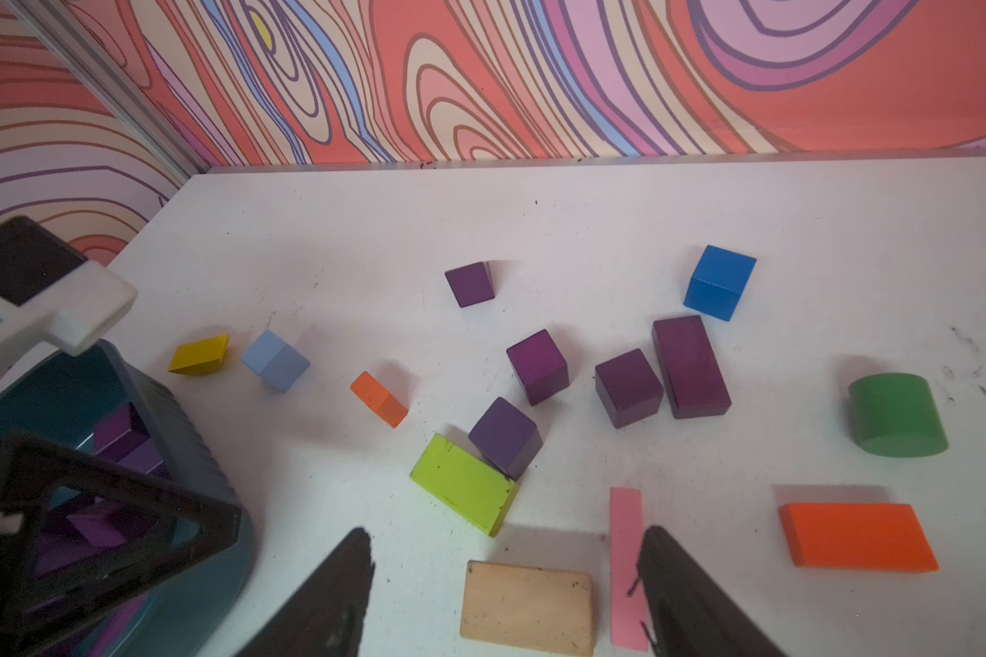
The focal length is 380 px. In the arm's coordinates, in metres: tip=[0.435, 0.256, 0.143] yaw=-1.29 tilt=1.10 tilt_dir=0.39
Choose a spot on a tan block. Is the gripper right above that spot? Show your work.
Tan block: at (529, 608)
Going straight down, the gripper lands at: (549, 585)
Offset right in the image: about -0.009 m
Offset up in the image: about -0.008 m
Image right, in the arm's axes = (cos(yaw), sin(yaw)) = (cos(-1.29), sin(-1.29)) = (0.277, -0.961)
Image up, in the arm's axes = (-sin(yaw), cos(yaw)) = (0.961, 0.277)
Move = offset right * image right + offset up * image up = -0.009 * (0.277, -0.961) + (-0.008) * (0.961, 0.277) = (-0.010, 0.006) m
Goal = tip + move = (0.435, 0.256) + (-0.010, 0.006) = (0.425, 0.262) m
Distance to move = sqrt((-0.010)^2 + 0.006^2) = 0.012 m
Lined up (within 0.02 m)? 0.012 < 0.02, so yes
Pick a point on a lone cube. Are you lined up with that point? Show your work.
Lone cube: at (468, 283)
Going straight down, the gripper lands at: (549, 585)
Offset right in the image: about -0.052 m
Offset up in the image: about 0.188 m
Image right, in the arm's axes = (cos(yaw), sin(yaw)) = (cos(-1.29), sin(-1.29)) = (0.277, -0.961)
Image up, in the arm's axes = (-sin(yaw), cos(yaw)) = (0.961, 0.277)
Move = offset right * image right + offset up * image up = -0.052 * (0.277, -0.961) + 0.188 * (0.961, 0.277) = (0.166, 0.102) m
Goal = tip + move = (0.435, 0.256) + (0.166, 0.102) = (0.601, 0.358) m
Distance to move = sqrt(0.166^2 + 0.102^2) = 0.195 m
Lined up (within 0.02 m)? 0.195 >= 0.02, so no
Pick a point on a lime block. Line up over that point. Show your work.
Lime block: at (463, 483)
Going straight down, the gripper lands at: (549, 585)
Offset right in the image: about -0.050 m
Offset up in the image: about 0.050 m
Image right, in the arm's axes = (cos(yaw), sin(yaw)) = (cos(-1.29), sin(-1.29)) = (0.277, -0.961)
Image up, in the arm's axes = (-sin(yaw), cos(yaw)) = (0.961, 0.277)
Move = offset right * image right + offset up * image up = -0.050 * (0.277, -0.961) + 0.050 * (0.961, 0.277) = (0.034, 0.062) m
Goal = tip + move = (0.435, 0.256) + (0.034, 0.062) = (0.469, 0.318) m
Distance to move = sqrt(0.034^2 + 0.062^2) = 0.071 m
Lined up to begin with (within 0.02 m)? 0.071 >= 0.02, so no
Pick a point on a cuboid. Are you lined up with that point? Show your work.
Cuboid: at (690, 366)
Going straight down, the gripper lands at: (549, 585)
Offset right in the image: about 0.091 m
Offset up in the image: about 0.107 m
Image right, in the arm's axes = (cos(yaw), sin(yaw)) = (cos(-1.29), sin(-1.29)) = (0.277, -0.961)
Image up, in the arm's axes = (-sin(yaw), cos(yaw)) = (0.961, 0.277)
Move = offset right * image right + offset up * image up = 0.091 * (0.277, -0.961) + 0.107 * (0.961, 0.277) = (0.128, -0.058) m
Goal = tip + move = (0.435, 0.256) + (0.128, -0.058) = (0.563, 0.198) m
Distance to move = sqrt(0.128^2 + (-0.058)^2) = 0.141 m
Lined up (within 0.02 m)? 0.141 >= 0.02, so no
